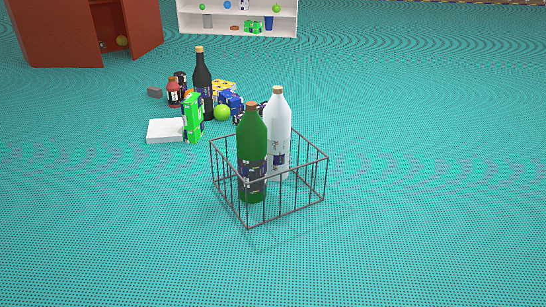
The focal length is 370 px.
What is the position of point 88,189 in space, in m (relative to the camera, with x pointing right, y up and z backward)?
(-0.578, -0.113, -1.155)

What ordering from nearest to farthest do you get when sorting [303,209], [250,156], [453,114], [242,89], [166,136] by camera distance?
1. [250,156]
2. [303,209]
3. [166,136]
4. [453,114]
5. [242,89]

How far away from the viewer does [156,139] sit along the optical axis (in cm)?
138.5

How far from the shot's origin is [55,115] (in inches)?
61.77

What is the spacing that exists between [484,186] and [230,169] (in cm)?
83.6

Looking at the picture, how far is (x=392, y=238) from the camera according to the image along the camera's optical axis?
0.999 meters

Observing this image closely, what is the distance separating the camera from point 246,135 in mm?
986

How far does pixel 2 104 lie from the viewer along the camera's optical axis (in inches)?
64.97

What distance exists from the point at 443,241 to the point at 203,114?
3.292 feet

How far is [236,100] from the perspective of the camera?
5.141 ft

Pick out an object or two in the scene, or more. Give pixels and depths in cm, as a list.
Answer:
- bottle [173,93]: 160.8 cm
- box [231,100]: 155.7 cm

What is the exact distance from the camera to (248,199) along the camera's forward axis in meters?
1.104

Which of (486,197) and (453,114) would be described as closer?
(486,197)

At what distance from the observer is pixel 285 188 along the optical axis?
117.7cm

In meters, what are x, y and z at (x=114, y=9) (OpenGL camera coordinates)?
(-1.010, 0.913, -2.349)

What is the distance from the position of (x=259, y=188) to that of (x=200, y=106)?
1.558 ft

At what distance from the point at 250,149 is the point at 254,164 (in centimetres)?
5.0

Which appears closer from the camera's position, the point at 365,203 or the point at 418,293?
the point at 418,293
